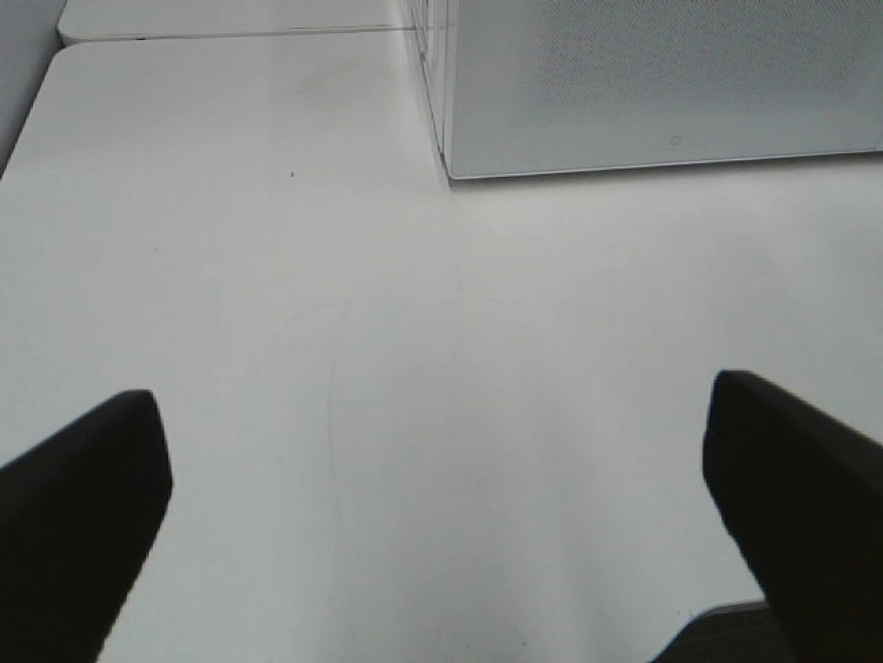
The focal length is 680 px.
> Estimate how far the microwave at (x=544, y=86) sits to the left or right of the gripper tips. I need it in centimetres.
7.7 centimetres to the right.
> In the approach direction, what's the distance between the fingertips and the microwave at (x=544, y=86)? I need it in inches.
15.2 inches.
